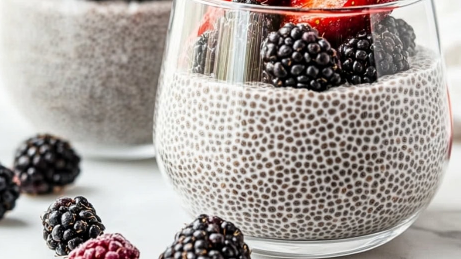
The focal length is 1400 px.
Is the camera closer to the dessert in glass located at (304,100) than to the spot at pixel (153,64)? yes
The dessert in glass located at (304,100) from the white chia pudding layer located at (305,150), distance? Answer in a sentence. The distance separating the dessert in glass located at (304,100) and the white chia pudding layer located at (305,150) is roughly 15 millimeters.
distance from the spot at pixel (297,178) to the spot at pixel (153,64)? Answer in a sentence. The straight-line distance between the spot at pixel (297,178) and the spot at pixel (153,64) is 119 millimeters.
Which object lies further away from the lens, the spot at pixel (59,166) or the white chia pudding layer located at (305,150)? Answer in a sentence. From the camera's viewpoint, the farther of the spot at pixel (59,166) and the white chia pudding layer located at (305,150) is the spot at pixel (59,166).
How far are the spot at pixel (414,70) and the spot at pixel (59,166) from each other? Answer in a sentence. The vector from the spot at pixel (414,70) to the spot at pixel (59,166) has a length of 138 millimeters.
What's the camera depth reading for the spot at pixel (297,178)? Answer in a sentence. From the lens, the spot at pixel (297,178) is about 402 millimeters away.
